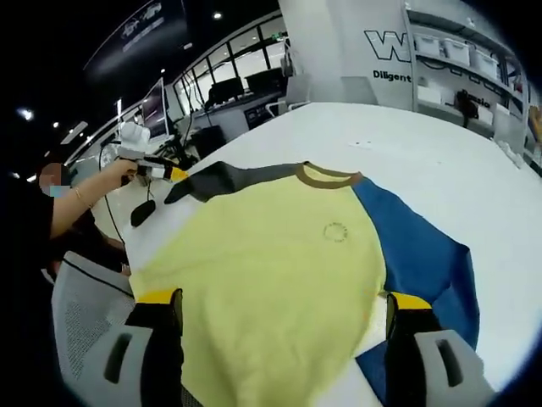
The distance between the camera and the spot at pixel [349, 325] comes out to 144 millimetres.
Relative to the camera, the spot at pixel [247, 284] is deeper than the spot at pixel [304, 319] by 45 millimetres.
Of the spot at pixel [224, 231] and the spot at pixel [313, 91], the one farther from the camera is the spot at pixel [313, 91].
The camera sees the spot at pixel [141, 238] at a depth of 339 millimetres.
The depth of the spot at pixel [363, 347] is 122 millimetres.
